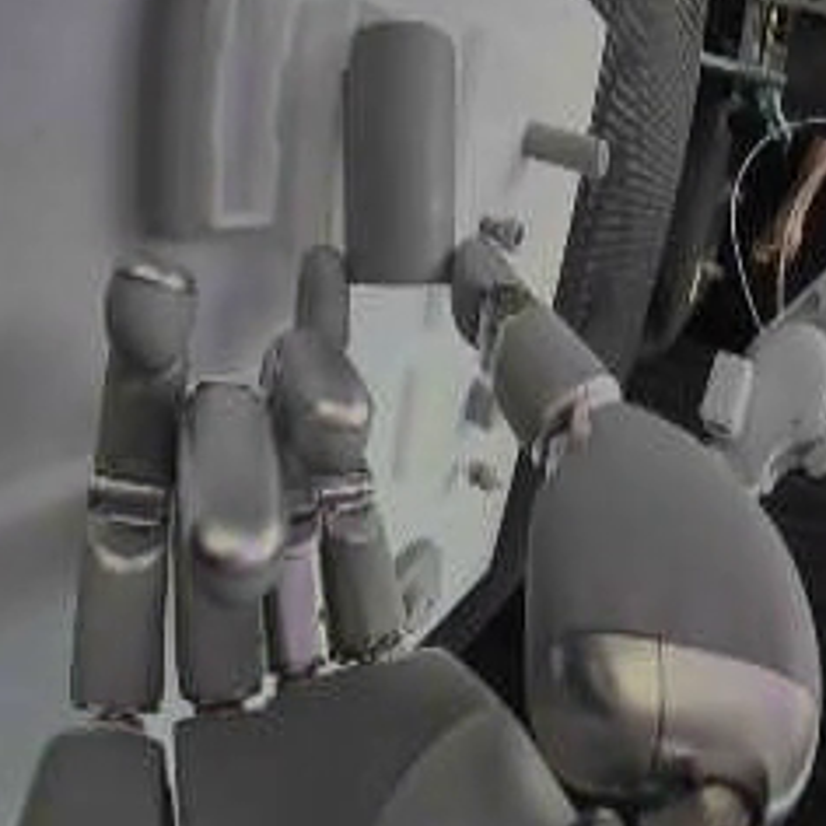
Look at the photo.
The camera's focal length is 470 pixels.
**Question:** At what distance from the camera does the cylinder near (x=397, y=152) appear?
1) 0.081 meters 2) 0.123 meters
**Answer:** 2

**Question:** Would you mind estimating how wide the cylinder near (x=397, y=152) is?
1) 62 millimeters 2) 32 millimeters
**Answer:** 2

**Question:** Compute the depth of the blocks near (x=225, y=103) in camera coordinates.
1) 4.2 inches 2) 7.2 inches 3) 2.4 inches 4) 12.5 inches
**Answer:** 1

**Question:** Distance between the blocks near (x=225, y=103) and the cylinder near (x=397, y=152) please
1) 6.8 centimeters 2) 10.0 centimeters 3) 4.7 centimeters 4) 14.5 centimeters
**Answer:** 3

